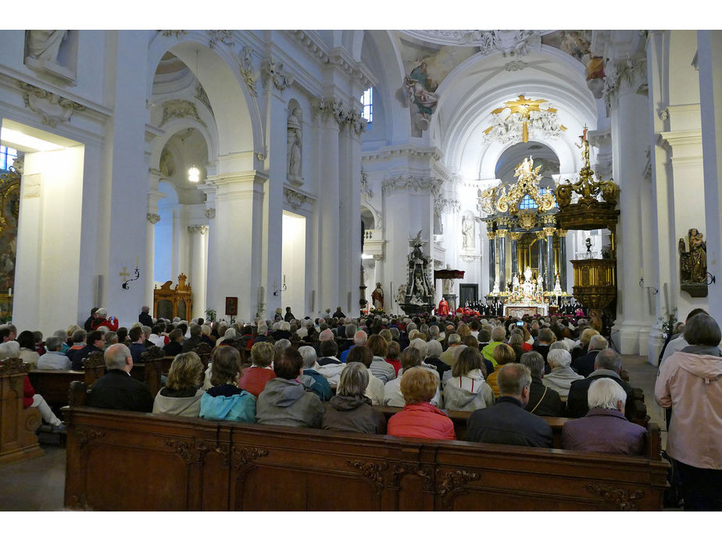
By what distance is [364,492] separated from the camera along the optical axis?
2.91m

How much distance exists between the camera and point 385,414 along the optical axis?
3869 mm

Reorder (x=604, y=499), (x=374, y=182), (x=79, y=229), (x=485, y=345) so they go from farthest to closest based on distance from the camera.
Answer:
(x=374, y=182)
(x=79, y=229)
(x=485, y=345)
(x=604, y=499)

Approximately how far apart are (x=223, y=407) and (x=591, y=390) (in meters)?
2.08

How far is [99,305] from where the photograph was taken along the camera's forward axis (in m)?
9.42

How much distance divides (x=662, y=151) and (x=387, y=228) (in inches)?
656

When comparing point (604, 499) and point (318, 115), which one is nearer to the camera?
point (604, 499)

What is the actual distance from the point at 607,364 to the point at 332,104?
14485 millimetres

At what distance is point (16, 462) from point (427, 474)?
359cm

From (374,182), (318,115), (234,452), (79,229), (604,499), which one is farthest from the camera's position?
(374,182)

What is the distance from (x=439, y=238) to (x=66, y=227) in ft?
72.0

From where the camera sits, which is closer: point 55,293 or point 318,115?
point 55,293

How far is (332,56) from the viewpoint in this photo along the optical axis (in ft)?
55.7

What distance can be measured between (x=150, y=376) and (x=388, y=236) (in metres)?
20.9

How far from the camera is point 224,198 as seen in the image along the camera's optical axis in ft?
47.3

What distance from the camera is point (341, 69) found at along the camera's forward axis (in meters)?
17.6

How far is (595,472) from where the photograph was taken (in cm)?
257

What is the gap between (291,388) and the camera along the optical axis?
11.1 ft

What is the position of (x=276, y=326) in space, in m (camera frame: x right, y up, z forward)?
(-1.42, -0.93, 9.77)

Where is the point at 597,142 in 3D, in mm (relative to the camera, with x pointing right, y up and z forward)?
(9516, 5159, 23453)

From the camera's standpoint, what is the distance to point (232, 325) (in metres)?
10.1

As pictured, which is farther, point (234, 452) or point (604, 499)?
point (234, 452)

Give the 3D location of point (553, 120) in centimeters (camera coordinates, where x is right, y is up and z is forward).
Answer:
(1085, 849, 3281)
